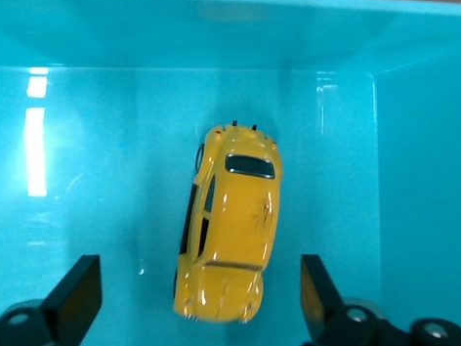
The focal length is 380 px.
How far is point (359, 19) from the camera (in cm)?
14.2
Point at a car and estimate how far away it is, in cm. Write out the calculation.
Location: (231, 225)
Endpoints: (212, 321), (249, 127)
Apparent span = √((249 - 212)² + (321 - 127)²) = 197 px
Real span ≈ 9.9 cm
Distance from the camera = focal length · real span / apparent span = 380 · 9.9 / 197 = 19.1 cm
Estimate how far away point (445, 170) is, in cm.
19.6
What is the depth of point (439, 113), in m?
0.20
